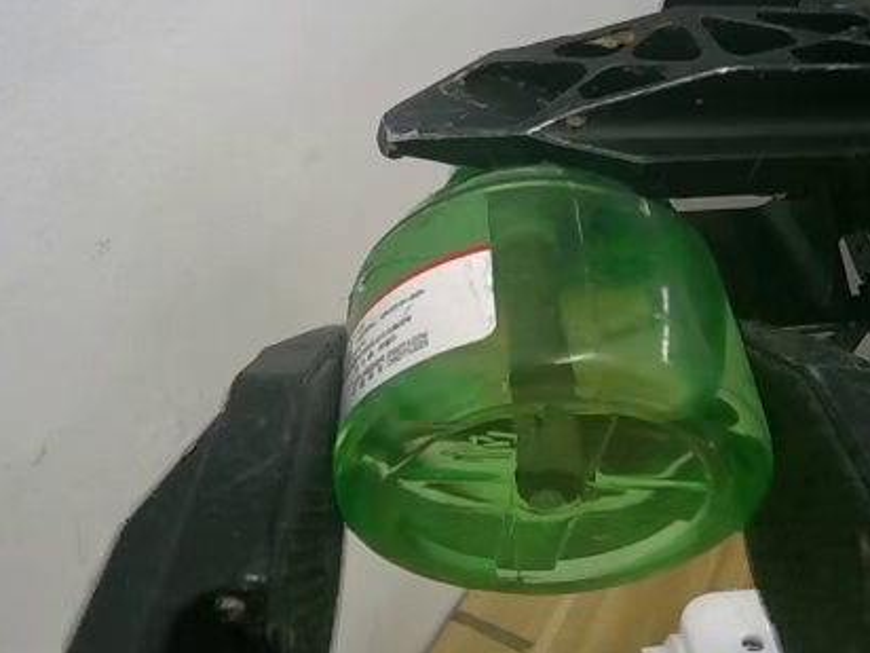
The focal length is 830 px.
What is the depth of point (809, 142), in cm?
9.4
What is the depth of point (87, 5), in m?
0.250
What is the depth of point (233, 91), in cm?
29.9
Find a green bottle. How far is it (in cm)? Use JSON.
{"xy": [554, 427], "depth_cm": 7.2}
